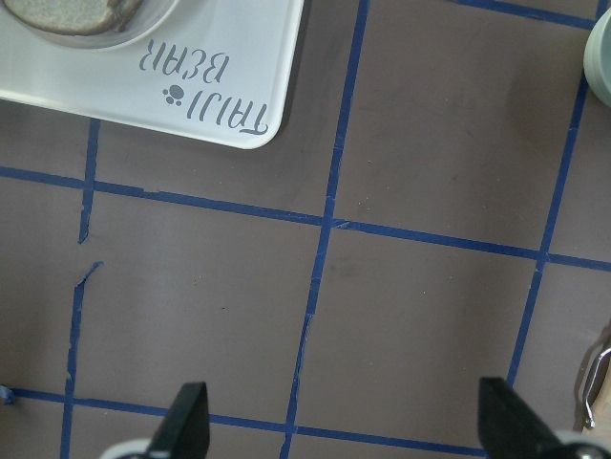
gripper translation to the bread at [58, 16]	248 millimeters left / 234 millimeters up / 277 millimeters forward.
